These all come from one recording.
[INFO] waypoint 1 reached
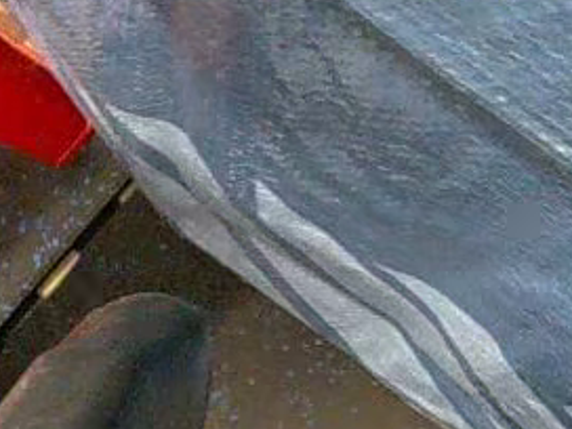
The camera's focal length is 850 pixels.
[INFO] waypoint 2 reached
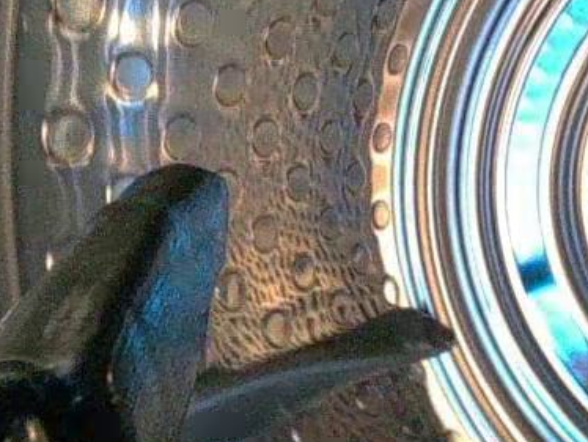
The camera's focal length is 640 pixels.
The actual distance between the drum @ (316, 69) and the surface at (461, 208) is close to 16.1 cm.
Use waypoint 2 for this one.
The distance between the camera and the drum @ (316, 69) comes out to 44.7 cm.
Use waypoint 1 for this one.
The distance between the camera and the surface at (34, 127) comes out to 64.1 cm.
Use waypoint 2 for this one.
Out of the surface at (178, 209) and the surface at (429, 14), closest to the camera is the surface at (178, 209).
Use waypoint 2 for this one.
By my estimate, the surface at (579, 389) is 47.7 cm from the camera.
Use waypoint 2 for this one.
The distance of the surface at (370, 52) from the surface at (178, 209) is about 41.2 cm.
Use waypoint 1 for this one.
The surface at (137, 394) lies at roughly 7.3 cm from the camera.
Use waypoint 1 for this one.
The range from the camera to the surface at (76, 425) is 6.6 cm.
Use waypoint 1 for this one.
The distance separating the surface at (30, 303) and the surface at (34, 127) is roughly 14.1 cm.
